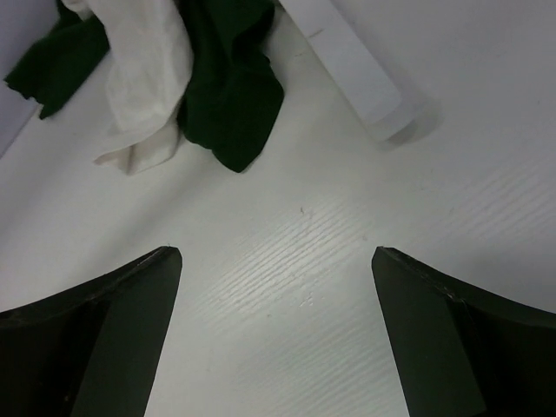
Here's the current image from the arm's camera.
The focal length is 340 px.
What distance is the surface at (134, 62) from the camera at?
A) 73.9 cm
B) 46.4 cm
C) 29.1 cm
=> C
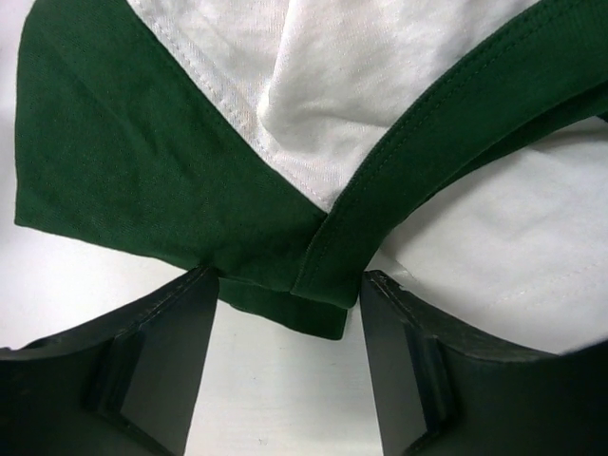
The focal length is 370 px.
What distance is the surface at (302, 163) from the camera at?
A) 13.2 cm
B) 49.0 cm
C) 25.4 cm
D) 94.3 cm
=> A
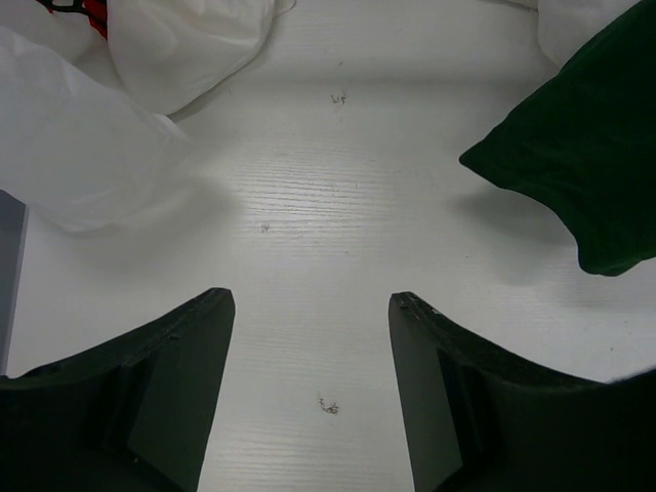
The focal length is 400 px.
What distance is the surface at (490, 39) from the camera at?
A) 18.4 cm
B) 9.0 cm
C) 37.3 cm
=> C
